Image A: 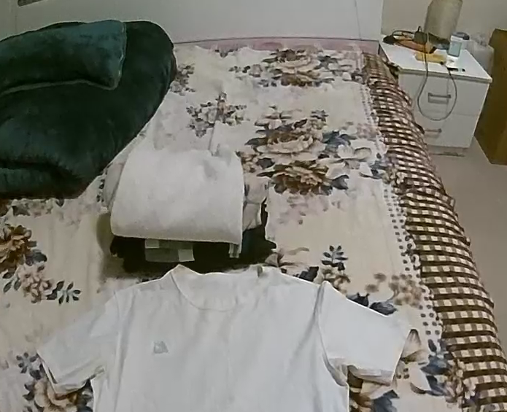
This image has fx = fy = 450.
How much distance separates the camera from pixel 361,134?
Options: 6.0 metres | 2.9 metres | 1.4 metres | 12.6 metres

1.4 metres

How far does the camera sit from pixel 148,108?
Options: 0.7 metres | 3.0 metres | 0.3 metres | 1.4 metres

1.4 metres

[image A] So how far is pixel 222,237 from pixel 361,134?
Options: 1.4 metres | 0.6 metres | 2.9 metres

0.6 metres

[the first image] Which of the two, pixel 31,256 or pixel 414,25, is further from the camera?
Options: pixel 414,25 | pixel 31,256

pixel 414,25

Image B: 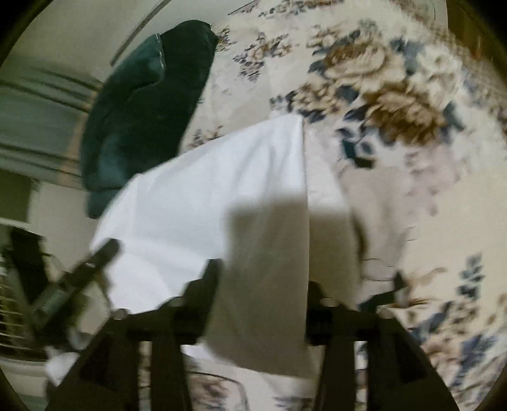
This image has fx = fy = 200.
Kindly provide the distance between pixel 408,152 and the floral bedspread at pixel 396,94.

0.1 metres

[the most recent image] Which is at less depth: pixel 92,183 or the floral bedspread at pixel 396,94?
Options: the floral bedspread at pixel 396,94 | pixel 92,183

the floral bedspread at pixel 396,94

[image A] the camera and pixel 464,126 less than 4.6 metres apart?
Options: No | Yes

Yes

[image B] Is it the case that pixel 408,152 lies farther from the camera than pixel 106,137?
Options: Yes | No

No

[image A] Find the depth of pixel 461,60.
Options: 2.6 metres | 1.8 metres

1.8 metres

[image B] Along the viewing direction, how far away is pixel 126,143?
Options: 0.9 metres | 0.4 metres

0.4 metres

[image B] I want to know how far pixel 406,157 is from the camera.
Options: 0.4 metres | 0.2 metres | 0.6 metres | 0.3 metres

0.2 metres

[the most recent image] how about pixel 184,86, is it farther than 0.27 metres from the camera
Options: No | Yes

Yes

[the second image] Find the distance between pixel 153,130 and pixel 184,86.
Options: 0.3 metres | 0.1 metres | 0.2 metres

0.2 metres

